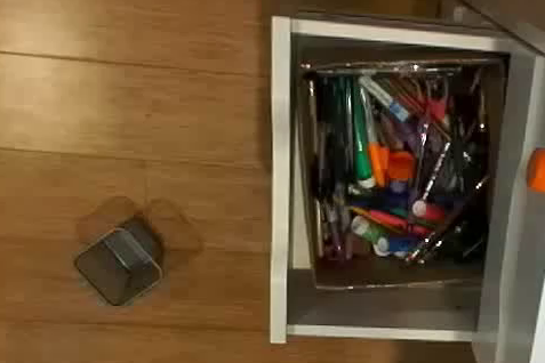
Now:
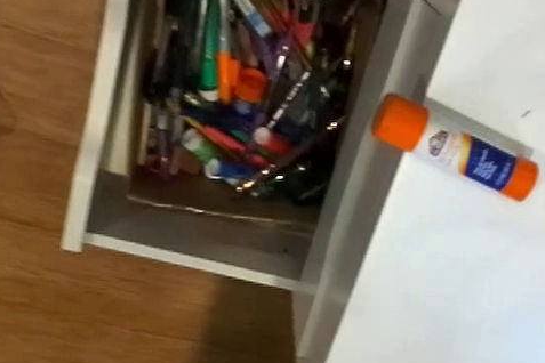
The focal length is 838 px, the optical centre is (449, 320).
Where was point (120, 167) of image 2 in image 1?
[305, 262]
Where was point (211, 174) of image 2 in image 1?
[381, 251]
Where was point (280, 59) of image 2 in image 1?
[422, 137]
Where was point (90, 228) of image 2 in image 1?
[290, 321]
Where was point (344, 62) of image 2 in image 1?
[479, 126]
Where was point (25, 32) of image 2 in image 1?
[198, 164]
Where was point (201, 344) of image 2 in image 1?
out of view
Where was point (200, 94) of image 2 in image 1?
[359, 183]
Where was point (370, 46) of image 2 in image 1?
[501, 107]
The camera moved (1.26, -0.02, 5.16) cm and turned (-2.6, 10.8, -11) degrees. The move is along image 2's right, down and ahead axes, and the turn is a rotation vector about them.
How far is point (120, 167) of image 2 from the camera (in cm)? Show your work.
Same point in image 1: (305, 262)
Lens distortion: small
Without the rotation = (305, 262) rotated by (2.6, -10.8, 11) degrees = (153, 176)
Shift in x = 153 - 120 = 33 px
Pixels from centre = 153 - 449 = -296 px
Depth = (focal length · move right - pixels from centre · move ahead) / shift = (838 · 1.26 - (-296) · 5.16) / 33 = (1055.88 - (-1527.36)) / 33 = 2583.24 / 33 = 78.3 cm
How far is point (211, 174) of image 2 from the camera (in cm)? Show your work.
Same point in image 1: (381, 251)
Lens distortion: small
Without the rotation = (381, 251) rotated by (2.6, -10.8, 11) degrees = (237, 182)
Shift in x = 237 - 211 = 26 px
Pixels from centre = 237 - 449 = -212 px
Depth = (focal length · move right - pixels from centre · move ahead) / shift = (838 · 1.26 - (-212) · 5.16) / 26 = (1055.88 - (-1093.92)) / 26 = 2149.8 / 26 = 82.7 cm
